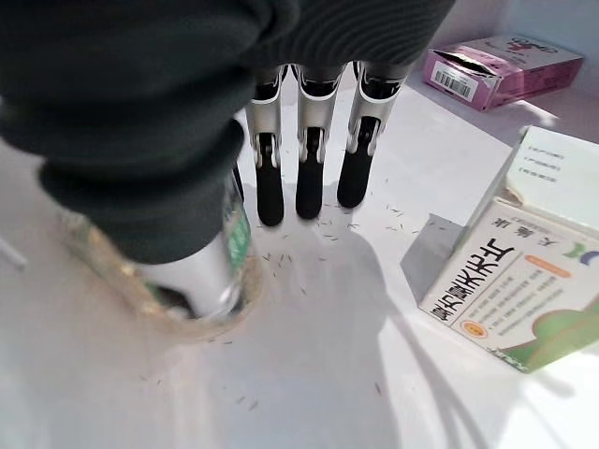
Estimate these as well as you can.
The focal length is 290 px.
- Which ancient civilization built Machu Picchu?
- The Inca.
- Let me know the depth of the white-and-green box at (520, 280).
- About 7 cm
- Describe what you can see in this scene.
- A robotic hand with black and silver fingers reaches down over a pale surface scattered with small dark specks. A blurry, clear container is close to the hand on the left. A white carton with Chinese writing stands on the right, and a pink one lies in the top right corner.
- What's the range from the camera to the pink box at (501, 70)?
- About 20 cm
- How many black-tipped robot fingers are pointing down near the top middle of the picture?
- Three black-tipped fingers are clearly visible there.
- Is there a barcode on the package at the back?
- Yes, there is.
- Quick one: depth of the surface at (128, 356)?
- About 11 cm
